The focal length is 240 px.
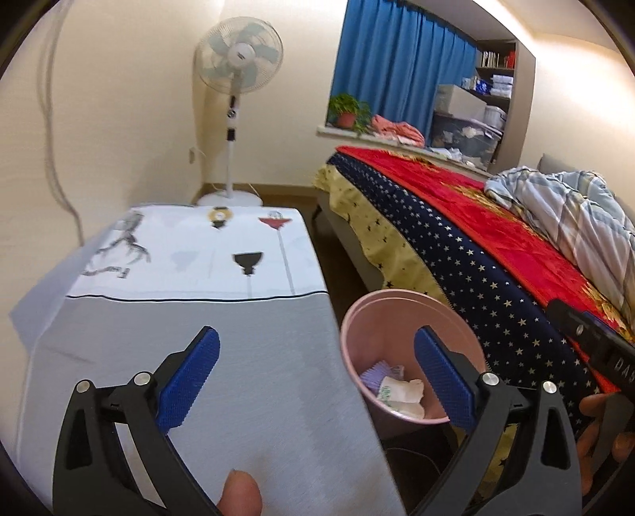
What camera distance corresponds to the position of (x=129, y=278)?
0.329m

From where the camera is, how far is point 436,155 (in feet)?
5.531

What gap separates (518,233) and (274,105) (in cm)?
141.6

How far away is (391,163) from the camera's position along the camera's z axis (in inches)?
32.14

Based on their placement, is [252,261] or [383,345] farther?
[383,345]

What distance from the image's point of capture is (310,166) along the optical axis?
62.16 inches

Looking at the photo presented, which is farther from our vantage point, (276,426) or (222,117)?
(222,117)

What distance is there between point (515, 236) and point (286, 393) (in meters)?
0.531

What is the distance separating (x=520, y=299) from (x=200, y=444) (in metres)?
0.447

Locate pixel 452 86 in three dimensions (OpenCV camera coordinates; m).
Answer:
(1.296, -1.658, 1.645)

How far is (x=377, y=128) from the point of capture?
1.700 m

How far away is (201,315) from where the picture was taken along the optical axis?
30.6cm

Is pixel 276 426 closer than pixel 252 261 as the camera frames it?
Yes

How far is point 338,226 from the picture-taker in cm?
97.9

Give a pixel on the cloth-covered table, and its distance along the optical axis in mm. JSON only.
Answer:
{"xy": [191, 318], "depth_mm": 300}

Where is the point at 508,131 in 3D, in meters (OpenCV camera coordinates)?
(1.935, -1.299, 1.652)

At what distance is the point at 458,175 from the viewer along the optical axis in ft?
3.600

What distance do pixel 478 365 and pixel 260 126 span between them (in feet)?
5.076
